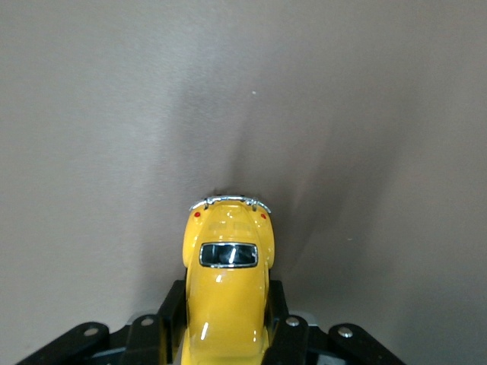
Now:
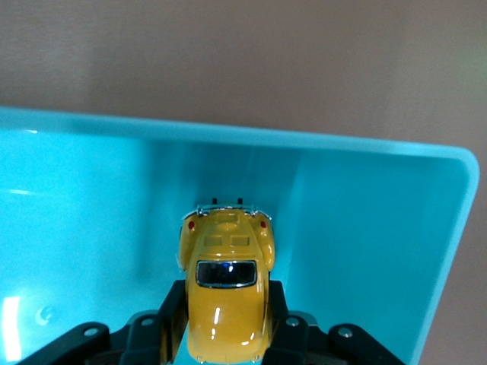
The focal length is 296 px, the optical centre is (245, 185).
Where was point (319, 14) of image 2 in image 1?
out of view
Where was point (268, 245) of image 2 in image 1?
moved
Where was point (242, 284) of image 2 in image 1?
moved
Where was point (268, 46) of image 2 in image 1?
out of view
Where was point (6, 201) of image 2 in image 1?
out of view
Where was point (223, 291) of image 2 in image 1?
moved
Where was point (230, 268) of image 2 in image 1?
moved
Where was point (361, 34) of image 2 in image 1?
out of view
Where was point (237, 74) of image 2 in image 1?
out of view
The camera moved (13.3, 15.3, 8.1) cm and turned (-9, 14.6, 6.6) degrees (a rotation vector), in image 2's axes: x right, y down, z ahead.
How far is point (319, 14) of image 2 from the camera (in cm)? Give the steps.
In image 1: out of view, so can't triangulate
Estimated depth ≈ 17.5 cm
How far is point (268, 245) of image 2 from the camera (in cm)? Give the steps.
In image 1: it moved, so can't triangulate
Estimated depth ≈ 14.8 cm
